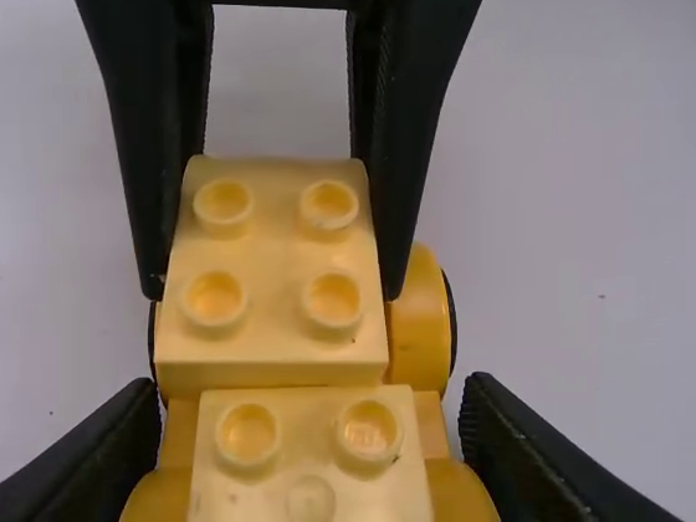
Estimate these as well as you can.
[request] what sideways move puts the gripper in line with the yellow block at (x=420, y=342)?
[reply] Probably 2.0 cm right.
